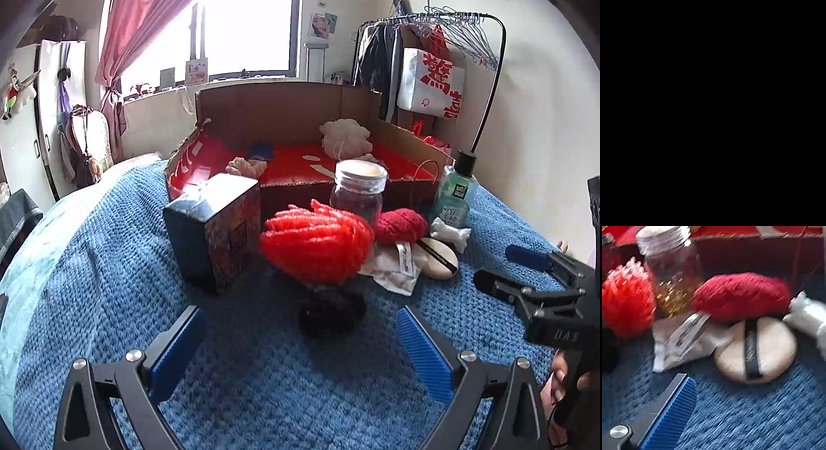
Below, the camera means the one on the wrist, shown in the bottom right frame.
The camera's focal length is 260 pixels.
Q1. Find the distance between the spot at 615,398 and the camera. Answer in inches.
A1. Roughly 7.0 in.

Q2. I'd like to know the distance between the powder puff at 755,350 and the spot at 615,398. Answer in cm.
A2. 10.7 cm

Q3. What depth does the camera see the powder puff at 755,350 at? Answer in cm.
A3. It's roughly 16.5 cm from the lens.

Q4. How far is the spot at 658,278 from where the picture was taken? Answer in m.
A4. Around 0.201 m.

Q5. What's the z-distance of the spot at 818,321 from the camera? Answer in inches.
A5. Maybe 6.0 in.

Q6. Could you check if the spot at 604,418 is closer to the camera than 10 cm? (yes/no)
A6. no

